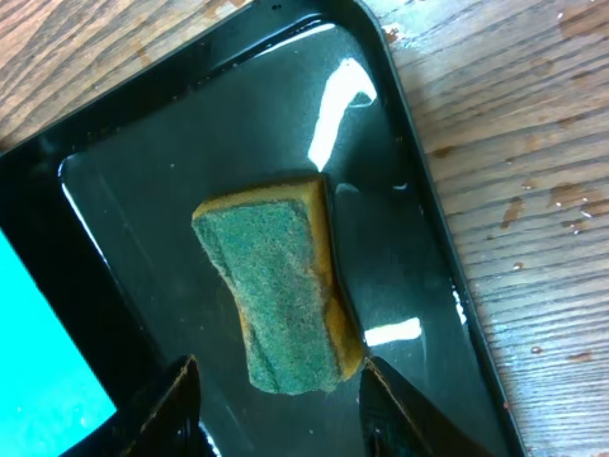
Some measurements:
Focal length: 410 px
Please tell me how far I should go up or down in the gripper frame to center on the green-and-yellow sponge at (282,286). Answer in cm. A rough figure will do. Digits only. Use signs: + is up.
-3
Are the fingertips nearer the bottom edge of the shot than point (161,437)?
No
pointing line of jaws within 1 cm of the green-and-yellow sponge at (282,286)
No
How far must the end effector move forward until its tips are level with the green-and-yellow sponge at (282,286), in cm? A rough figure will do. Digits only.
8
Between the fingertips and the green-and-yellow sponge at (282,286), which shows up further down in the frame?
The fingertips
